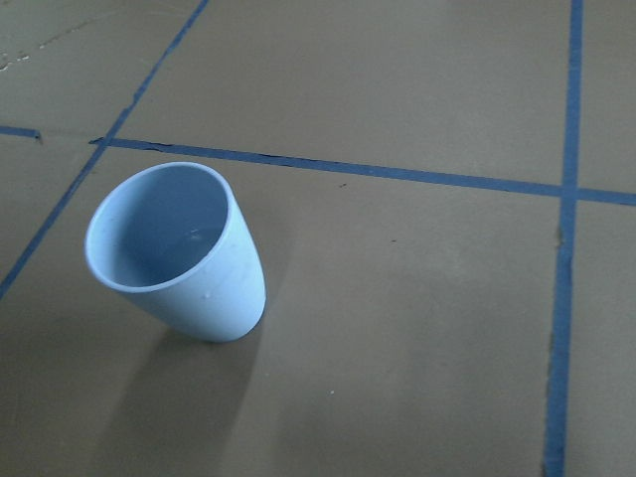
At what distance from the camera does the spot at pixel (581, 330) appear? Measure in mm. 271 millimeters or so.
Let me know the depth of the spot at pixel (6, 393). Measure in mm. Around 315 millimeters.
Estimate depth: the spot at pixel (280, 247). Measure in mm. 339 millimeters from the camera.
